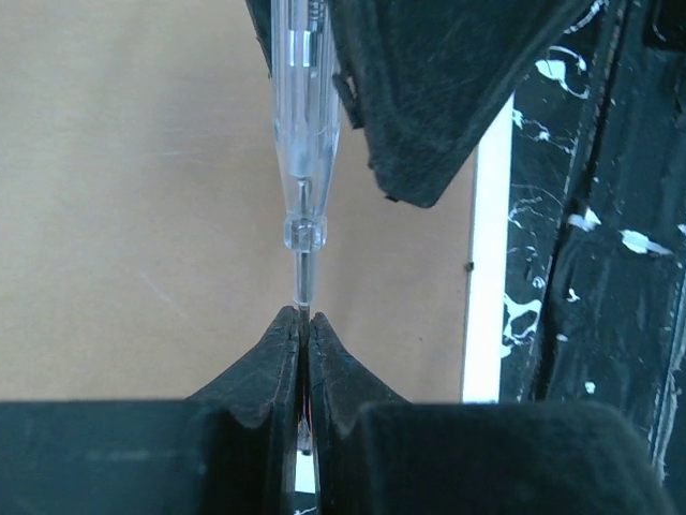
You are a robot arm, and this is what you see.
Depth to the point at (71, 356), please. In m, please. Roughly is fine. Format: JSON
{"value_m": 0.21}
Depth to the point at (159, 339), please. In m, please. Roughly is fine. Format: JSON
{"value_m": 0.22}
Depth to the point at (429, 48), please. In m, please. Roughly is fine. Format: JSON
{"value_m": 0.07}
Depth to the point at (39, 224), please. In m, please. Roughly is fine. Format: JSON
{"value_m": 0.22}
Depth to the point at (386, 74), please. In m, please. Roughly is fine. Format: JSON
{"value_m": 0.07}
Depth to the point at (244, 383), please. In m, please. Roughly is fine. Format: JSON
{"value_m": 0.08}
